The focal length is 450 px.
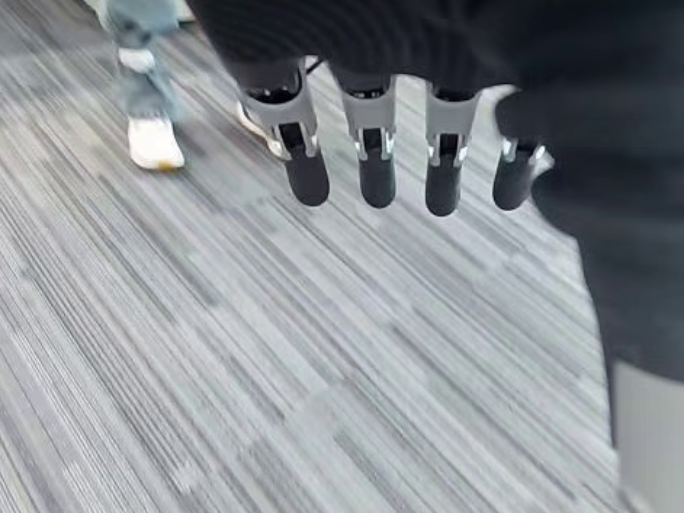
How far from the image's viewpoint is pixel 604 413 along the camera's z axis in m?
0.786

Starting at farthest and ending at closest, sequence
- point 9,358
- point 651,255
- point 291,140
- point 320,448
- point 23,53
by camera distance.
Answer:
point 23,53
point 9,358
point 320,448
point 291,140
point 651,255

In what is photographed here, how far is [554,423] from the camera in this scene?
76.4cm

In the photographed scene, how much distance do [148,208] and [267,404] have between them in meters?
0.536

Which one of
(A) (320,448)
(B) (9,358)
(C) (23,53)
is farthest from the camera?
(C) (23,53)

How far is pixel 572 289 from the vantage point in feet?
3.236

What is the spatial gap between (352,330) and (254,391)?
0.692ft

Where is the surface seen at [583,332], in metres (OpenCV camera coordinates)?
(0.511, 0.159, 0.909)

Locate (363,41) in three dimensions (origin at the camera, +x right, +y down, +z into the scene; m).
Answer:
(0.004, -0.036, 0.081)

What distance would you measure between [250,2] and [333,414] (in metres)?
0.729

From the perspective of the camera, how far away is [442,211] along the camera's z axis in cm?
20.1

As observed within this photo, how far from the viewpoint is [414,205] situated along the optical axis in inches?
44.24

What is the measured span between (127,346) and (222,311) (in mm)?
164

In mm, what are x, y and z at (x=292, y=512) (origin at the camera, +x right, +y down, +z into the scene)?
(-71, 368, 634)

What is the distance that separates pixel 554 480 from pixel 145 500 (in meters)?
0.624

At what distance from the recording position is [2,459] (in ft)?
2.163

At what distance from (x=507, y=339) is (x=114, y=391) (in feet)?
2.320

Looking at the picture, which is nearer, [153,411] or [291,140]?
[291,140]

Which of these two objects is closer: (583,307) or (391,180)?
(391,180)

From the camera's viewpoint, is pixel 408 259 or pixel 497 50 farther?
pixel 408 259

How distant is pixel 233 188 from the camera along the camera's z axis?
1.114 m

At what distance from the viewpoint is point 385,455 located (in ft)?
2.299

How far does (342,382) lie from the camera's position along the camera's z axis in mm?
784
